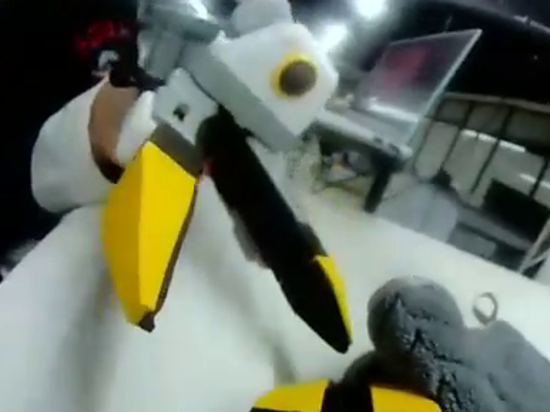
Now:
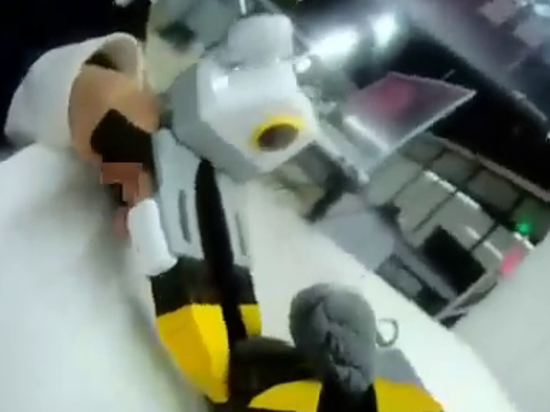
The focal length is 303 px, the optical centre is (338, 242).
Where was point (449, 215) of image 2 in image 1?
[499, 167]
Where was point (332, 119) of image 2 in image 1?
[355, 107]
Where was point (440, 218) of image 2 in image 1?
[492, 172]
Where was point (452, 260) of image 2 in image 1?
[517, 210]
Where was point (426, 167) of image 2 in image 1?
[462, 126]
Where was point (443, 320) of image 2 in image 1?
[526, 272]
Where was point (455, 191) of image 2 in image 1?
[497, 141]
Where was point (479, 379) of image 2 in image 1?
out of view
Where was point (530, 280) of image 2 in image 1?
out of view
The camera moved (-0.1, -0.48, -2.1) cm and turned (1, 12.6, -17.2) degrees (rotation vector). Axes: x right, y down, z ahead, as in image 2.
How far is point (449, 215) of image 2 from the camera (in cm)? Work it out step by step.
Same point in image 1: (499, 167)
Lens distortion: too large to triangulate
Estimated depth ≈ 404.6 cm
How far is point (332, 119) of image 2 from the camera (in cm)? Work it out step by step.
Same point in image 1: (355, 107)
Lens distortion: too large to triangulate
Estimated depth ≈ 68.8 cm
